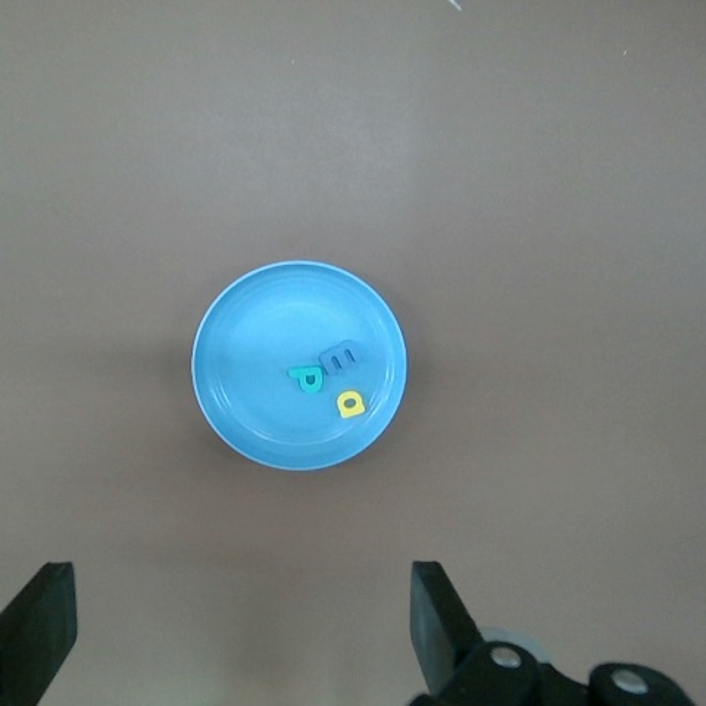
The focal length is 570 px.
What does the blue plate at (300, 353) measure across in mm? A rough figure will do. I'd put it at 197 mm.
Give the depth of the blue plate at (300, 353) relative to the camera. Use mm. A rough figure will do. It's 542 mm away.
